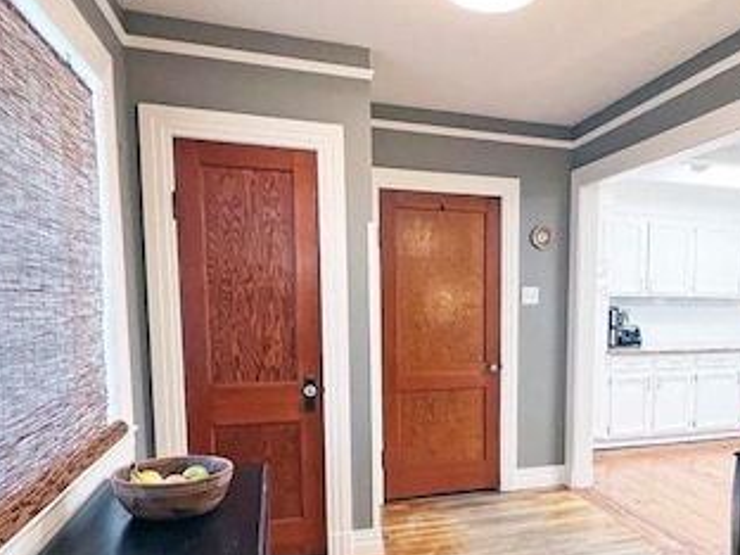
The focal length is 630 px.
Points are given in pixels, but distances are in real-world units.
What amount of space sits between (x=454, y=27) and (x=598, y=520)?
2.87 metres

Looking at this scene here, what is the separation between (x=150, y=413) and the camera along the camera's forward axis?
3.19 meters

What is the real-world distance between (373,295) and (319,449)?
0.85 meters

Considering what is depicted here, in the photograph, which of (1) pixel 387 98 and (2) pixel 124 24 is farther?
(1) pixel 387 98

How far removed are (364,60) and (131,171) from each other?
47.2 inches

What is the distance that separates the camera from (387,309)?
13.9 feet

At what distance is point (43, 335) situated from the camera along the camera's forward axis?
198 centimetres

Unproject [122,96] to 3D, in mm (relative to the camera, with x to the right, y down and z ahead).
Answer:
(-997, -739, 3134)

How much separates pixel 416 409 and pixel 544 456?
1.04 metres

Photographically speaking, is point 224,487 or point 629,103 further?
point 629,103

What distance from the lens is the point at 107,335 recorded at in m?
2.70

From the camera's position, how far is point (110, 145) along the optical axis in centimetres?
283

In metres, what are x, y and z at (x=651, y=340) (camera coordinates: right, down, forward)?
(2.93, 0.64, 6.11)

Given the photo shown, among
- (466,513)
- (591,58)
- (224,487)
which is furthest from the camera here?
(466,513)

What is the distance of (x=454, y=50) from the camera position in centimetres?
328

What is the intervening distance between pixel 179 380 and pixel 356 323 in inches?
34.3

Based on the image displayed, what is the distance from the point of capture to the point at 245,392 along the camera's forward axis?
3279 mm

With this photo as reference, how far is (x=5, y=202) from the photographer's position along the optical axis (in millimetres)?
1801

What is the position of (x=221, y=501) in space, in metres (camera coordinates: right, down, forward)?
(-0.44, 0.70, 2.02)

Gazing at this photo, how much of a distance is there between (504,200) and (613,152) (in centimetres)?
81

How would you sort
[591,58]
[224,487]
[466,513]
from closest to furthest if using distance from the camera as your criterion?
[224,487]
[591,58]
[466,513]

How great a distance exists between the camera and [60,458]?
200cm
